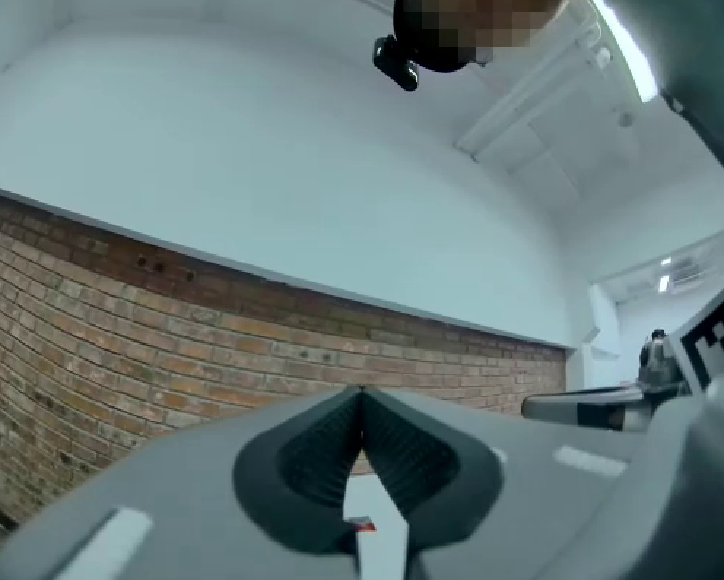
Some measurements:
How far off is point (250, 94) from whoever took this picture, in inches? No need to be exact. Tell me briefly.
The depth is 28 inches.
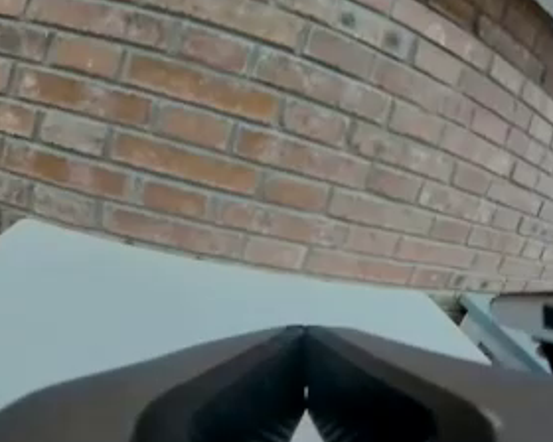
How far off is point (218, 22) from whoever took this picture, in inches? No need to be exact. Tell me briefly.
The depth is 14 inches.
